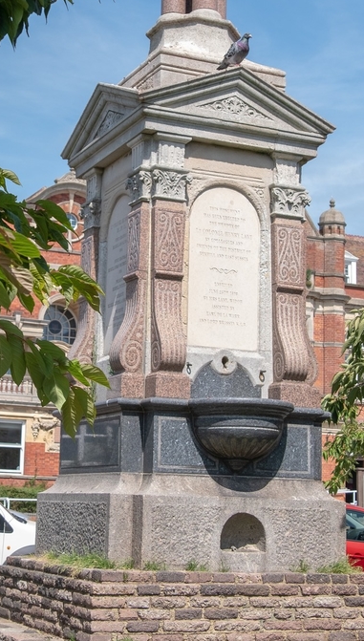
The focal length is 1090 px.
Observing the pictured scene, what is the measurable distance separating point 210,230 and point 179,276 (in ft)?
1.84

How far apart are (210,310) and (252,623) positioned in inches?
93.8

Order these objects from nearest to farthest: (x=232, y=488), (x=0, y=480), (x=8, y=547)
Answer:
(x=232, y=488)
(x=8, y=547)
(x=0, y=480)

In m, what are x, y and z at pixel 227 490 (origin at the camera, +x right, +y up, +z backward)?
(0.33, -1.23, -7.91)

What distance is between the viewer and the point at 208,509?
767cm

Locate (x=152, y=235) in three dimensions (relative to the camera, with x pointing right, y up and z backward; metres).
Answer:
(-0.22, 0.64, -8.19)

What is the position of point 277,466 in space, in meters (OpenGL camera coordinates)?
(0.71, -1.09, -8.16)

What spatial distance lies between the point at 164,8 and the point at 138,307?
3.07 metres

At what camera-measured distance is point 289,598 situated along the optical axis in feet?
24.3

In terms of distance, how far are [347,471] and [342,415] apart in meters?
2.43

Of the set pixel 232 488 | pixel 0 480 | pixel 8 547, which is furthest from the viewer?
pixel 0 480

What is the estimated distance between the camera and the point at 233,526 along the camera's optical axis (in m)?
7.95

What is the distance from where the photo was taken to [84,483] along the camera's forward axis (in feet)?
27.6

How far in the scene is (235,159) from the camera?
864 cm

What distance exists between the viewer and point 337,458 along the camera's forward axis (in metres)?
13.2

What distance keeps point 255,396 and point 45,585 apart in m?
2.09

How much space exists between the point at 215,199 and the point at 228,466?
6.89 ft

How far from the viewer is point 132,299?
8235mm

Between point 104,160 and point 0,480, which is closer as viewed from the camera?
point 104,160

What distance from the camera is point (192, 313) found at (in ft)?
27.2

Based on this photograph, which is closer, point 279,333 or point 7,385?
point 279,333

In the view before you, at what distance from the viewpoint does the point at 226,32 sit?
946 cm

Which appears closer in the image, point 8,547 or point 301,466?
point 301,466
